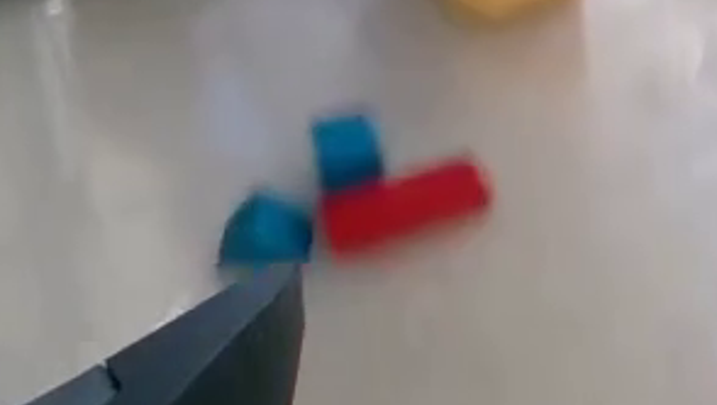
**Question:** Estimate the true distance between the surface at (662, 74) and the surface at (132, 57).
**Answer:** 29.6 centimetres

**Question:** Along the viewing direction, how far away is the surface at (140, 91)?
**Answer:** 44.7 centimetres

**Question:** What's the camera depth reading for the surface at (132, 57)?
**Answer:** 46.8 centimetres

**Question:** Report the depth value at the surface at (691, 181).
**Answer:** 35.1 centimetres

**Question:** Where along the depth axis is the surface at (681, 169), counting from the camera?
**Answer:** 35.7 centimetres

